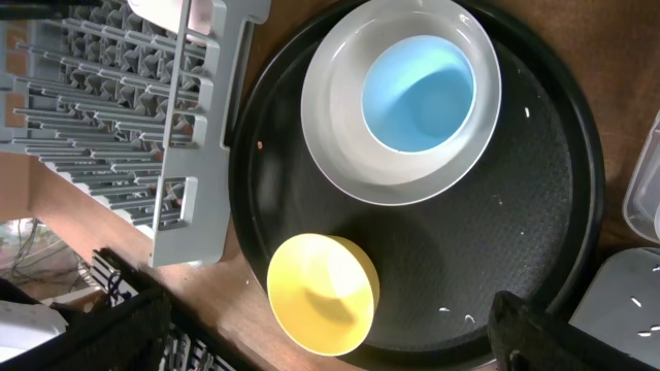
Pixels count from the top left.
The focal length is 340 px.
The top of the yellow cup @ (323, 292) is 4.9 cm above the table.
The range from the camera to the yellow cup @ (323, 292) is 37.1 cm.
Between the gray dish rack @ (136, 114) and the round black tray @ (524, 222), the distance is 53.2 cm.
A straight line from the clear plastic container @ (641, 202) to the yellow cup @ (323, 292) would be 28.4 cm long.
